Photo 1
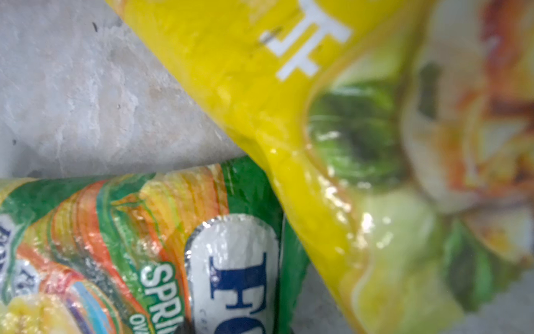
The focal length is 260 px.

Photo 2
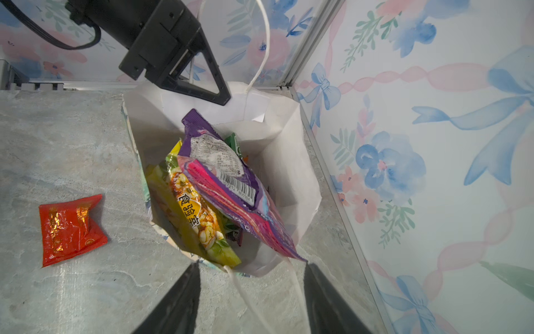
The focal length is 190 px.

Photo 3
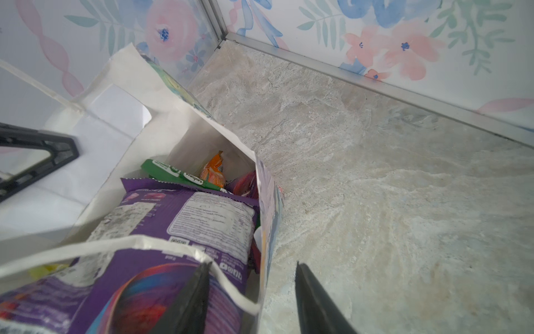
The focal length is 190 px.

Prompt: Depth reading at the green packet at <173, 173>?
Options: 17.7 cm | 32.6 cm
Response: 17.7 cm

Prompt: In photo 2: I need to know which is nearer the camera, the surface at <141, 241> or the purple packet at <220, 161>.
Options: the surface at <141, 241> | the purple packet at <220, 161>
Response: the purple packet at <220, 161>

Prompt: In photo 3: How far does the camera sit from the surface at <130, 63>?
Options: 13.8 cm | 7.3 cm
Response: 13.8 cm

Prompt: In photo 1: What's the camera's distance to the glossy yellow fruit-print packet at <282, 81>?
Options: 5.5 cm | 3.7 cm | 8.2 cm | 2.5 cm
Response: 5.5 cm

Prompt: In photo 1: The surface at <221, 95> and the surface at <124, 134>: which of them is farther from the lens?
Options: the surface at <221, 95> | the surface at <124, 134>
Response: the surface at <124, 134>

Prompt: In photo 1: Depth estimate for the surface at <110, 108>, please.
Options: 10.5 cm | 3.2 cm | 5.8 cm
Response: 10.5 cm

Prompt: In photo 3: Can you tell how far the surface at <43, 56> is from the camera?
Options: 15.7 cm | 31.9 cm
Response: 31.9 cm

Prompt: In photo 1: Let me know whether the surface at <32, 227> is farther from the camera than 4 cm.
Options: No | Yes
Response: Yes

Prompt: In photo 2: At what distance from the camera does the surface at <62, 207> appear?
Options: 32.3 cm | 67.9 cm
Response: 32.3 cm

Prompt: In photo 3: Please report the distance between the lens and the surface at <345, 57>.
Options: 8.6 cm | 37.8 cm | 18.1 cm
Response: 37.8 cm

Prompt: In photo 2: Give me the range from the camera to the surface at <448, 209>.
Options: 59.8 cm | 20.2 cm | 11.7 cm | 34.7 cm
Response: 34.7 cm

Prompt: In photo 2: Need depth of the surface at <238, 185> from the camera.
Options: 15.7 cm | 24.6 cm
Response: 15.7 cm

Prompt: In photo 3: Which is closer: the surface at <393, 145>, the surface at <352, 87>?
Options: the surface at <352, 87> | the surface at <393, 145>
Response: the surface at <393, 145>

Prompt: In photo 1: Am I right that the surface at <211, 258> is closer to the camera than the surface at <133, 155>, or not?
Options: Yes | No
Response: Yes

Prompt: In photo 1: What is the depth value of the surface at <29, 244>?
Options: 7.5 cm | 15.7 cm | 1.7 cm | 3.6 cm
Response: 7.5 cm

